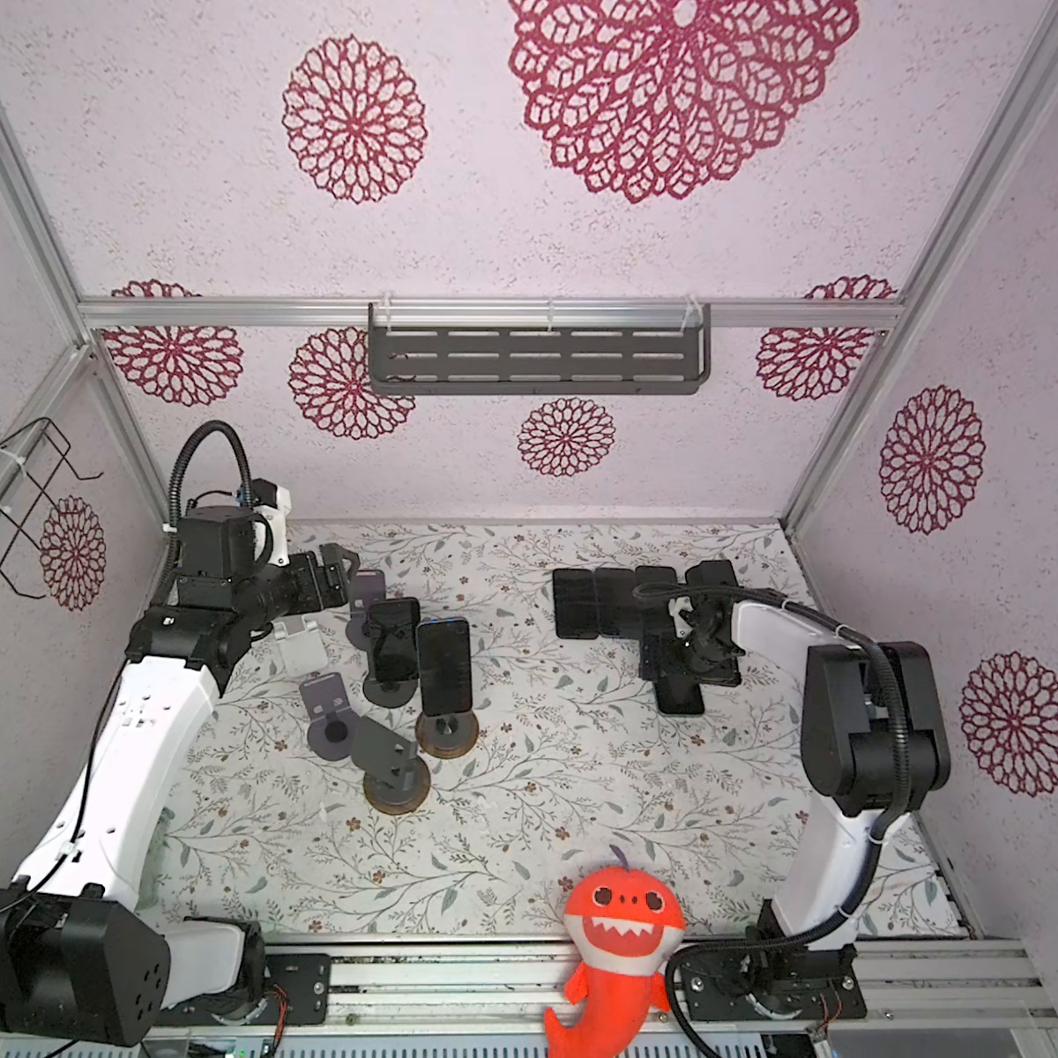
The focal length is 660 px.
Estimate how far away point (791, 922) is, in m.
0.647
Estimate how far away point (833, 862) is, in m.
0.592
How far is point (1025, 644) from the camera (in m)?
0.785
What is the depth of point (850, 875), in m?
0.592
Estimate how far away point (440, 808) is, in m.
0.897
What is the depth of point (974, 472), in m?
0.858
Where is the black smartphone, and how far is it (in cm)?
(576, 613), 110.2 cm
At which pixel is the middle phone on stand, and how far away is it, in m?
(447, 666), 0.878 m
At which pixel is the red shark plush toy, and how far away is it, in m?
(622, 916), 0.731 m
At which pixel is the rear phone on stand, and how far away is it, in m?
(394, 625), 1.069 m
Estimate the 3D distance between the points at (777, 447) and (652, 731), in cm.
57.1
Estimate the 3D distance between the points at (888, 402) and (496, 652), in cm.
72.8
